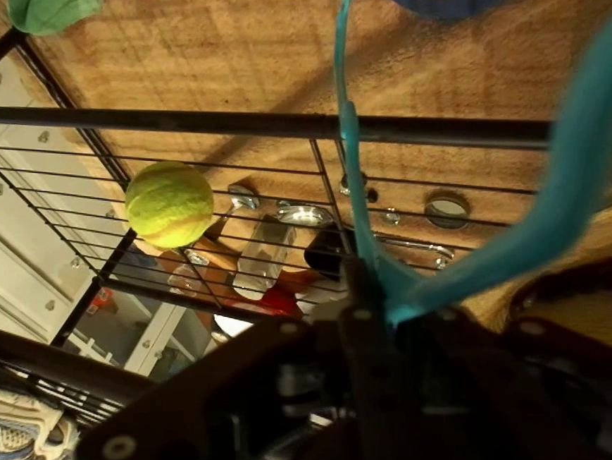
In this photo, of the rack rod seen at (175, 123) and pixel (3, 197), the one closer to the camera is the rack rod seen at (175, 123).
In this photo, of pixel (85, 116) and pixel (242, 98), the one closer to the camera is pixel (85, 116).
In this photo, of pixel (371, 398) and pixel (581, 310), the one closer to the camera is pixel (371, 398).
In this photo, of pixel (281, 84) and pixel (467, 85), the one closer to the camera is pixel (467, 85).
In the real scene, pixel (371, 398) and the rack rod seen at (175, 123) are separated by 28.6 cm, point to point.
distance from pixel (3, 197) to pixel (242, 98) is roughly 156.1 cm
